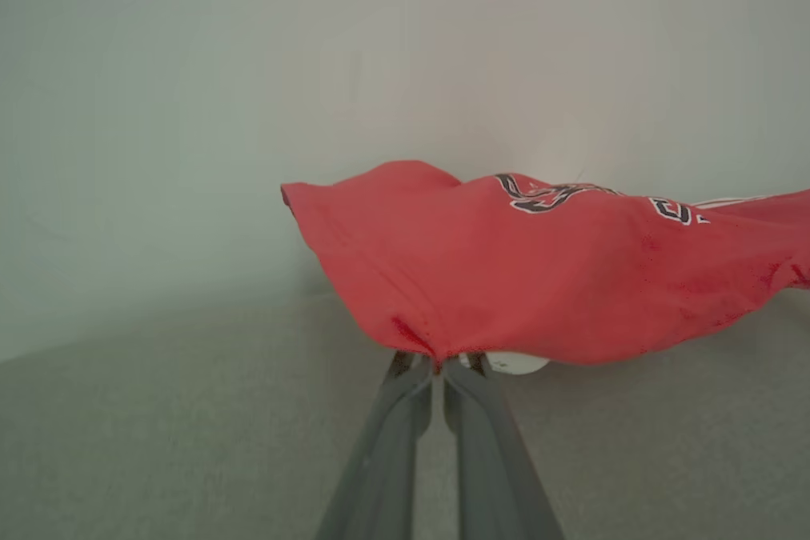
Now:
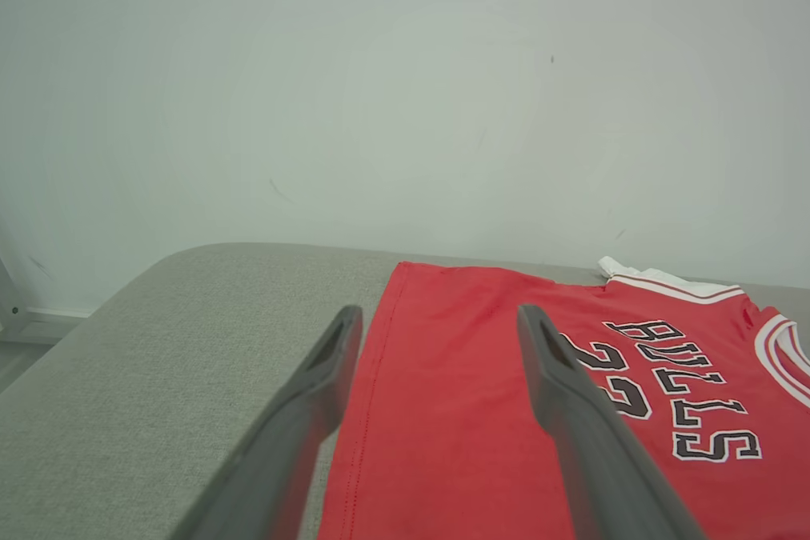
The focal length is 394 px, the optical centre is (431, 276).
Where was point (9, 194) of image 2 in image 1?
out of view
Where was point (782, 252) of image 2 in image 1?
out of view
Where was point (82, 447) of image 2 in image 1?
out of view
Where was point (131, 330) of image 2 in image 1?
out of view
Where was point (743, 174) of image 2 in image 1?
[793, 34]
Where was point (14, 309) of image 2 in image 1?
out of view
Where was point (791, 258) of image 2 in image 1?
out of view
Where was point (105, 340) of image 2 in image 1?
out of view
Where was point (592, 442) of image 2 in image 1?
on the gripper
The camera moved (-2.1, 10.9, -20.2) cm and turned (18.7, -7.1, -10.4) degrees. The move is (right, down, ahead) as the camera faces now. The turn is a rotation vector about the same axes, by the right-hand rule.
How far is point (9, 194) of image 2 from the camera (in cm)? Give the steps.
Match in image 1: out of view, so can't triangulate
Depth ≈ 60.0 cm
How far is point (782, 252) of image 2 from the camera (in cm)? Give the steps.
Match in image 1: out of view, so can't triangulate
Depth ≈ 66.0 cm
